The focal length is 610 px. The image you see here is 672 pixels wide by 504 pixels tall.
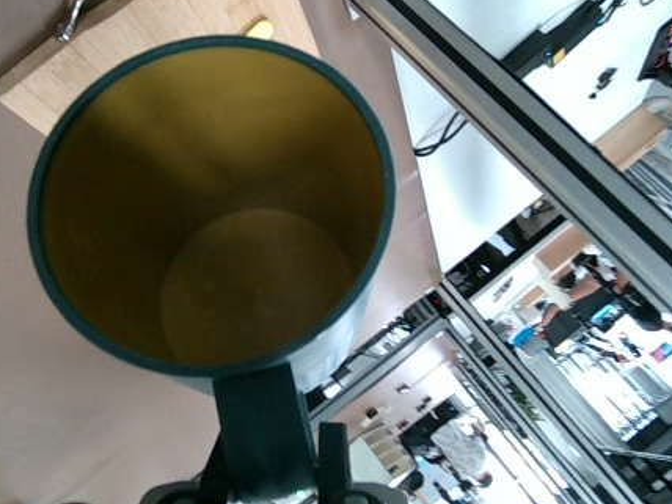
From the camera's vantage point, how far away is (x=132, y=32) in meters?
0.454

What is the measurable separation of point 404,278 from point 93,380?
786 mm

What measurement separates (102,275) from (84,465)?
1.118 metres

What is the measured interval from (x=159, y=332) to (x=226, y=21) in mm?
396

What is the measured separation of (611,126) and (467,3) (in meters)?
1.022

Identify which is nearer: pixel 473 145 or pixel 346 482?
pixel 346 482

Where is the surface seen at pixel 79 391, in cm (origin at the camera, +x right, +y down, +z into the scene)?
(-37.7, 20.6, 88.2)

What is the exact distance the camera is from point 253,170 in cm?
18.8

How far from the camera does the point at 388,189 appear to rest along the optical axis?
13.4 centimetres

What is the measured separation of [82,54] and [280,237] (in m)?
0.317

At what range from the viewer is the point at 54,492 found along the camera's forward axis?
3.673 feet

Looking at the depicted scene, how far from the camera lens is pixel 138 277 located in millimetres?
171

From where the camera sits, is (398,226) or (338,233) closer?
(338,233)

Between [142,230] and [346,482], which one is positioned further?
[142,230]

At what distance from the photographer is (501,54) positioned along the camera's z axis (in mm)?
913

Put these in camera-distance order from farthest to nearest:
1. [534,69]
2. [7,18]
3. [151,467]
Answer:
[151,467] > [534,69] > [7,18]

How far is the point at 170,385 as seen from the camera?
1079 millimetres

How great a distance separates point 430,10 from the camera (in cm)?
53.2

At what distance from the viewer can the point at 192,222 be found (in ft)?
0.645

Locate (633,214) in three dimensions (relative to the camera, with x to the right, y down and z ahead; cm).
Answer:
(21.3, -2.7, 43.8)

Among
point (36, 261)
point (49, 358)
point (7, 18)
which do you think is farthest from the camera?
point (49, 358)

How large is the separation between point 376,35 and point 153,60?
1.884 feet

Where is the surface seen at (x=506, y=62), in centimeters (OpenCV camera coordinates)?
(25.9, -29.0, 93.1)
